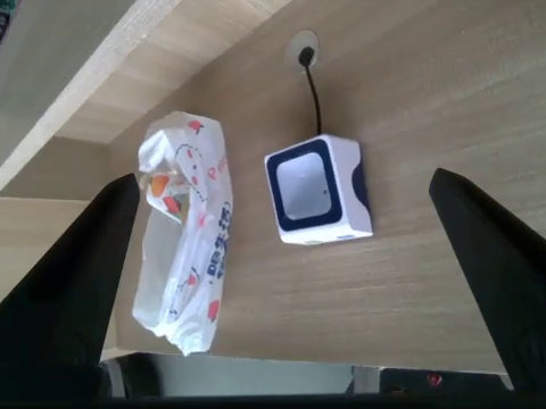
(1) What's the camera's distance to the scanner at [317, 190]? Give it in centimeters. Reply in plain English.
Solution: From the lens, the scanner at [317, 190] is about 39.6 cm away.
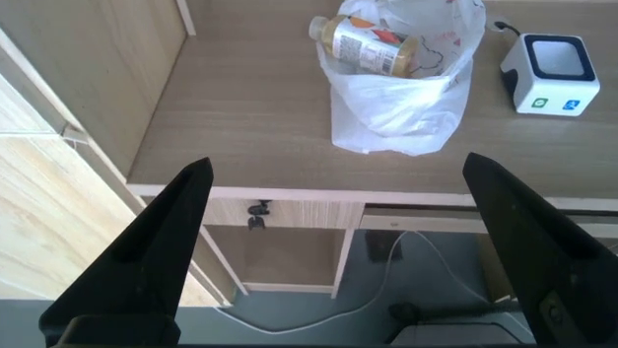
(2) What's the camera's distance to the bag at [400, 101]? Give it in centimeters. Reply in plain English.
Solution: From the lens, the bag at [400, 101] is about 35.7 cm away.
